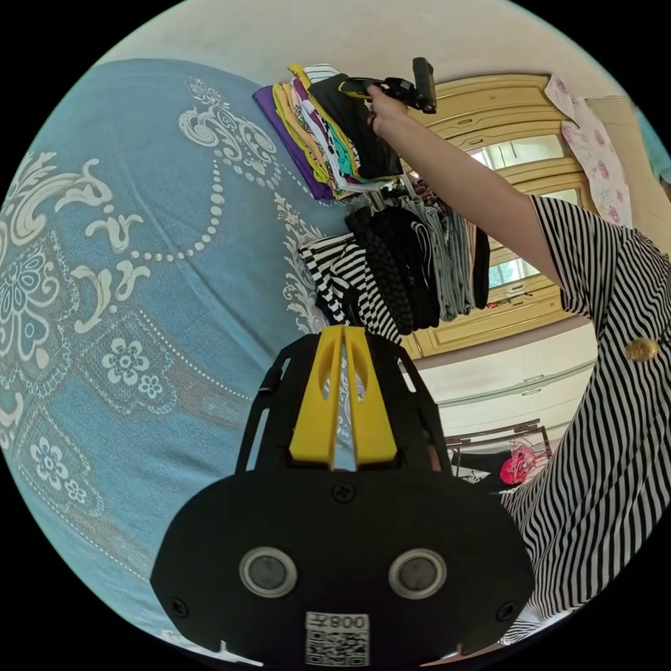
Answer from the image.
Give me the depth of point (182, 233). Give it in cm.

The camera is 17.0 cm from point (182, 233).

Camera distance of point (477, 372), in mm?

It's roughly 1272 mm from the lens.

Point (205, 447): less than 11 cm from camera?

no

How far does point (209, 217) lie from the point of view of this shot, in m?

The depth is 0.200 m.

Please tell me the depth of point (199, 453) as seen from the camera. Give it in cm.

It's 13.9 cm away.

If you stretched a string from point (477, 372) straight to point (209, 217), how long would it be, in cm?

Approximately 163.8 cm.

